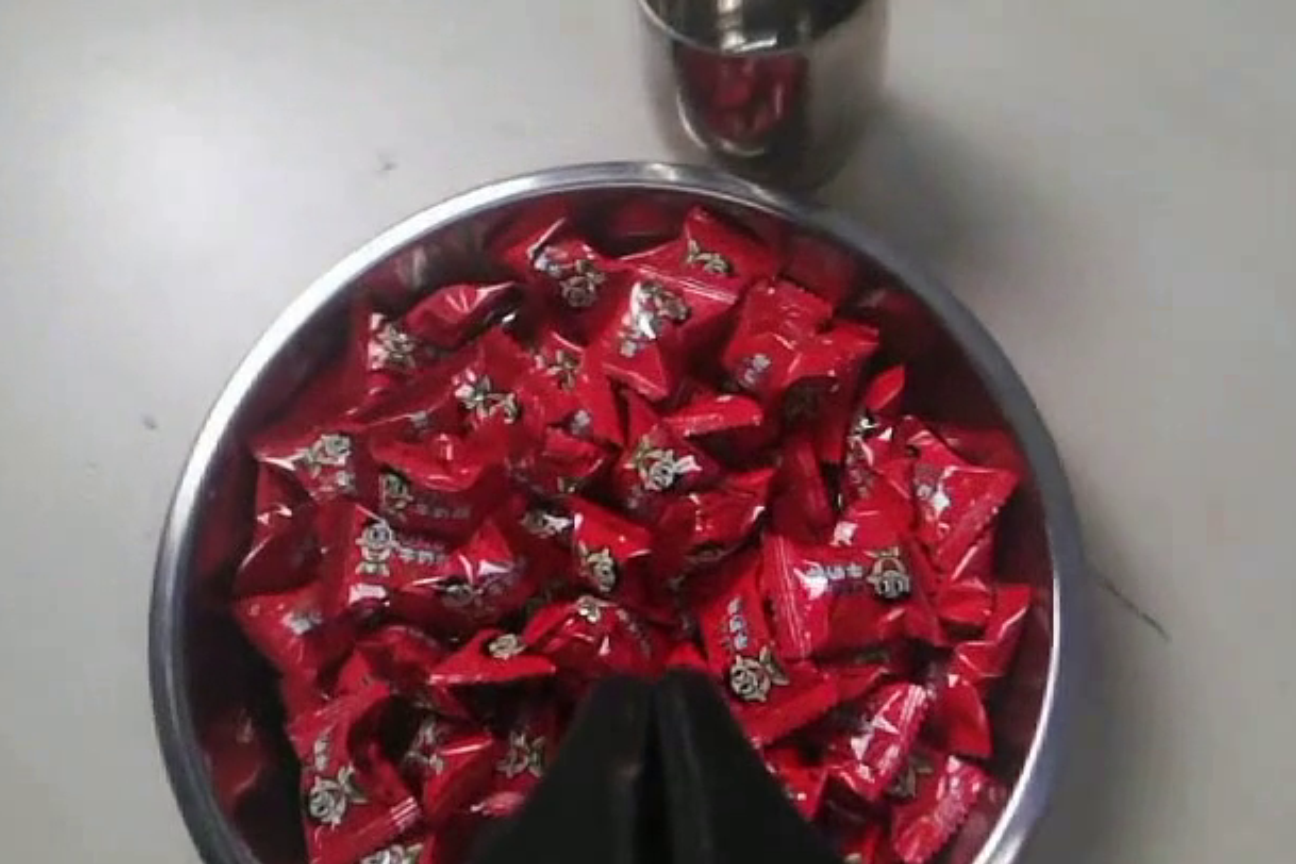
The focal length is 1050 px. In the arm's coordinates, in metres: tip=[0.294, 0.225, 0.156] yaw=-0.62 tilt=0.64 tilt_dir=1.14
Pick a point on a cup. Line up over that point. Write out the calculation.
Cup: at (762, 86)
Going straight down, the gripper lands at: (732, 755)
Error right in the image ≈ 0.012 m
Error up in the image ≈ 0.166 m
Image right, in the arm's axes = (cos(yaw), sin(yaw)) = (cos(-0.62), sin(-0.62)) = (0.814, -0.581)
Image up, in the arm's axes = (-sin(yaw), cos(yaw)) = (0.581, 0.814)
Move = error right * image right + error up * image up = 0.012 * (0.814, -0.581) + 0.166 * (0.581, 0.814) = (0.106, 0.128) m
New position = tip + move = (0.294, 0.225) + (0.106, 0.128) = (0.400, 0.353) m
Distance to move = sqrt(0.106^2 + 0.128^2) = 0.166 m
Lined up before moving (within 0.02 m)? 0.166 >= 0.02, so no
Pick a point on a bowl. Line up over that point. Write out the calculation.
Bowl: at (209, 682)
Going straight down, the gripper lands at: (732, 755)
Error right in the image ≈ -0.135 m
Error up in the image ≈ 0.018 m
Image right, in the arm's axes = (cos(yaw), sin(yaw)) = (cos(-0.62), sin(-0.62)) = (0.814, -0.581)
Image up, in the arm's axes = (-sin(yaw), cos(yaw)) = (0.581, 0.814)
Move = error right * image right + error up * image up = -0.135 * (0.814, -0.581) + 0.018 * (0.581, 0.814) = (-0.099, 0.093) m
New position = tip + move = (0.294, 0.225) + (-0.099, 0.093) = (0.195, 0.318) m
Distance to move = sqrt((-0.099)^2 + 0.093^2) = 0.136 m
Lined up before moving (within 0.02 m)? 0.136 >= 0.02, so no
